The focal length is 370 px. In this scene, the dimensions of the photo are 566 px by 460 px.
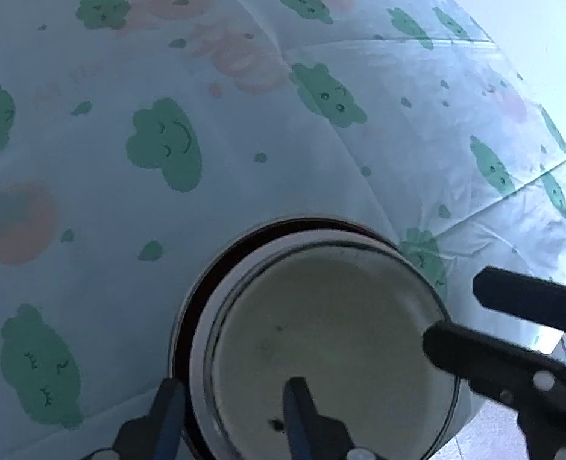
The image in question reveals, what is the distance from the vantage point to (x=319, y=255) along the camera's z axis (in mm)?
146

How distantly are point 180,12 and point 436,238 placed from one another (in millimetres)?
272

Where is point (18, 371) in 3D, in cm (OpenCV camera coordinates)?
(-14.3, 7.2, 15.2)

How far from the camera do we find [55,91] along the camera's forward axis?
21.5 centimetres

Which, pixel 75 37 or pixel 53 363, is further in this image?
pixel 75 37

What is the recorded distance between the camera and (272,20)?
0.955 feet

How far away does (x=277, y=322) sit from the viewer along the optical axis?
143 mm

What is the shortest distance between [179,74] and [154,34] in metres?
0.052

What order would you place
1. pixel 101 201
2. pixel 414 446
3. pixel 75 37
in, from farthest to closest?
pixel 75 37 > pixel 101 201 > pixel 414 446

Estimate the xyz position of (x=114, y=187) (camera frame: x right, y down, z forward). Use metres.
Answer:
(-0.098, -0.028, 0.203)

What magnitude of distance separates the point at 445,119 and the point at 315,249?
0.799 feet

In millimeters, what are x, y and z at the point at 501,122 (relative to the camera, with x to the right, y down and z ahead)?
(241, -127, 345)

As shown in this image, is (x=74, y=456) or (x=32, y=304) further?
(x=32, y=304)

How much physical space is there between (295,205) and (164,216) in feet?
0.263

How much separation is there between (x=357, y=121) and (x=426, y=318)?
0.170m

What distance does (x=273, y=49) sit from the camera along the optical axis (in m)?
0.276

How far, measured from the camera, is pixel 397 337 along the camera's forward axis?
0.152 meters

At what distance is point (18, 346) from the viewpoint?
6.18 inches

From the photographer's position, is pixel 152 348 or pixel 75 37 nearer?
pixel 152 348

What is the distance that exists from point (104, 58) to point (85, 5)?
8.5 centimetres

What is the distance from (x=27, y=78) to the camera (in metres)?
0.213

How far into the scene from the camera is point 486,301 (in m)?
0.142

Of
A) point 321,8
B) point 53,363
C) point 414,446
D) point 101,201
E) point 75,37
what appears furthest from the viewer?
point 321,8
